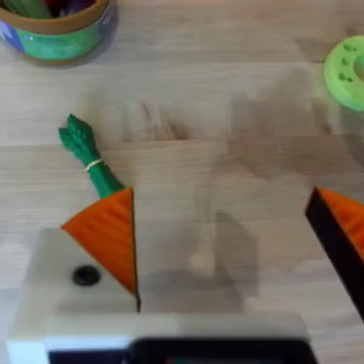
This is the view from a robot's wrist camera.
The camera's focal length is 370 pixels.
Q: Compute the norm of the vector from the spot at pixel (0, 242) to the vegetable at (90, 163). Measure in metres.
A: 0.118 m.
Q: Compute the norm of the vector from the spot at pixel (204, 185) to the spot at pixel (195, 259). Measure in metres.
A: 0.078 m.
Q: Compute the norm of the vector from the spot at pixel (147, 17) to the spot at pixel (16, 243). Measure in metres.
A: 0.289 m.
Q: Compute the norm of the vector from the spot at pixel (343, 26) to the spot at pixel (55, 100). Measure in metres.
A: 0.356 m.
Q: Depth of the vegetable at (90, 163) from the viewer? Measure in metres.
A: 0.354 m.
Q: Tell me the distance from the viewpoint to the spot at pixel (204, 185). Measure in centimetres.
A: 39.9 cm.
